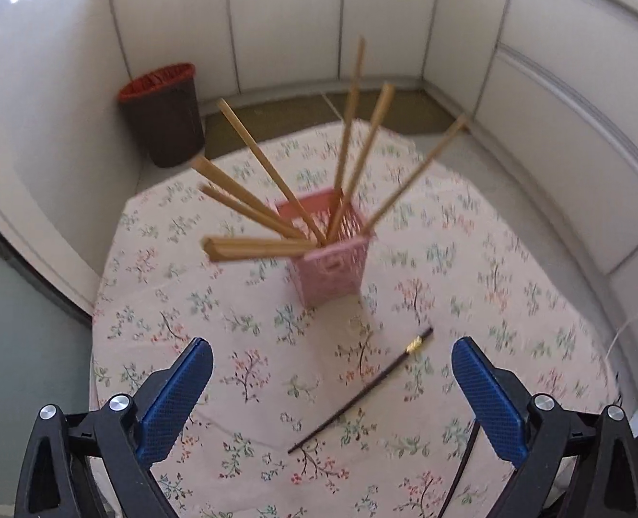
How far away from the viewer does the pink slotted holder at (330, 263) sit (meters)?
0.267

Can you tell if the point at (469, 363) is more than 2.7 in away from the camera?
Yep

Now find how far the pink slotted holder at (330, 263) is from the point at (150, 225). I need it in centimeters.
30.3

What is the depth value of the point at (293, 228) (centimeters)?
25.2

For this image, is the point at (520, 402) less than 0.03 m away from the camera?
Nope

